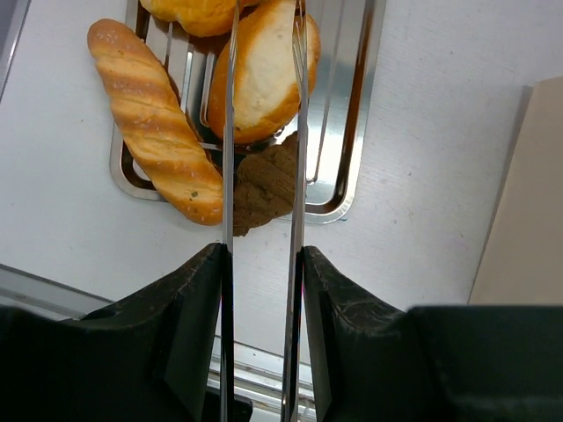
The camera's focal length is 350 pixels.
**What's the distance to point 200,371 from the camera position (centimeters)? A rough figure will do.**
About 10 centimeters from the camera.

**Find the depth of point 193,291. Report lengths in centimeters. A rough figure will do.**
The camera is 10 centimeters from point 193,291.

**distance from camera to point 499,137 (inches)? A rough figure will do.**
It's about 15 inches away.

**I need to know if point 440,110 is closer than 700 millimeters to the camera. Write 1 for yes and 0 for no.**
1

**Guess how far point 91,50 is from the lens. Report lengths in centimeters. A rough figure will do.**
I'd say 32 centimeters.

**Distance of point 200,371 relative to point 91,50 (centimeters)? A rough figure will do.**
I'd say 33 centimeters.

